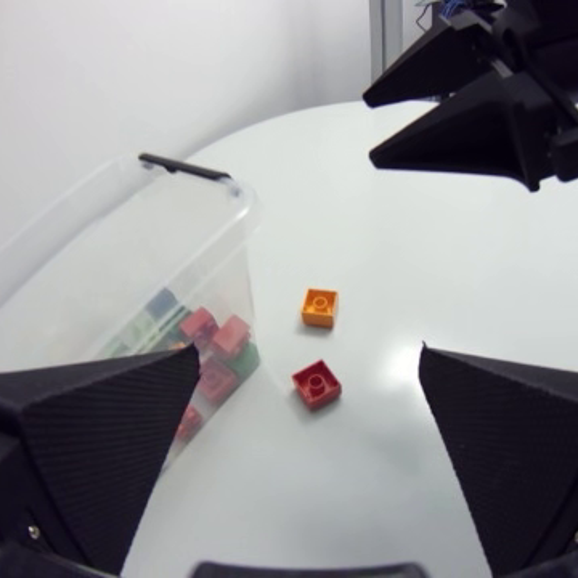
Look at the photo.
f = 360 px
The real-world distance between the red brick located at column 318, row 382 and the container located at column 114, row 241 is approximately 9.2 inches.
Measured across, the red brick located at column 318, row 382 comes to 1.4 inches.
